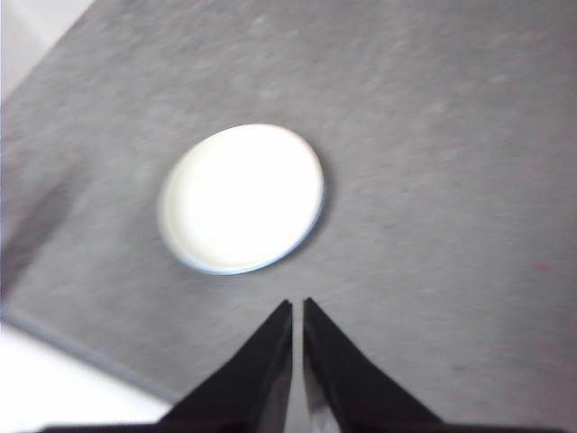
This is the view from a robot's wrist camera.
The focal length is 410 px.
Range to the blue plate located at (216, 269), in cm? 47 centimetres.
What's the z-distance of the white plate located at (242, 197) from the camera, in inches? 21 inches.
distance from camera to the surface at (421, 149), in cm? 51 centimetres.
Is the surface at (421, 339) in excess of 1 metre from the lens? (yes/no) No.
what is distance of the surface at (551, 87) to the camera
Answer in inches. 20 inches.
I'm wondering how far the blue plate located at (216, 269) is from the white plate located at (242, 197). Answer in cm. 11 centimetres.
